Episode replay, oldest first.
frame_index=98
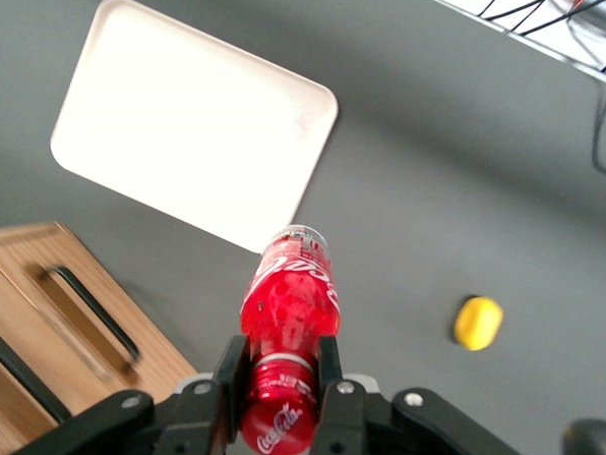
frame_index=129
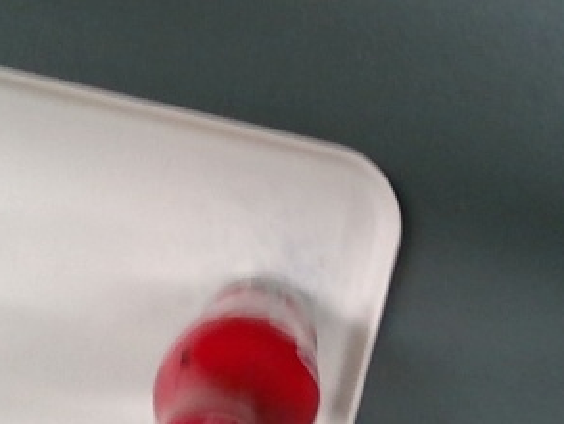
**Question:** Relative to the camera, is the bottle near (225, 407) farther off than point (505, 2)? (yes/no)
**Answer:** no

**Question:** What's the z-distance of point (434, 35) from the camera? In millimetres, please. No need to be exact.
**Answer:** 331 mm.

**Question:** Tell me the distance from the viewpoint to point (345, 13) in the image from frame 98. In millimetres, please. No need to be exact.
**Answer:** That's 561 mm.

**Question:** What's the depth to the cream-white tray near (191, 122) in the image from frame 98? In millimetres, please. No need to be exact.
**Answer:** Roughly 585 mm.

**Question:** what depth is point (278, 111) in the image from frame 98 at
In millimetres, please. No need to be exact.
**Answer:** Its depth is about 579 mm.

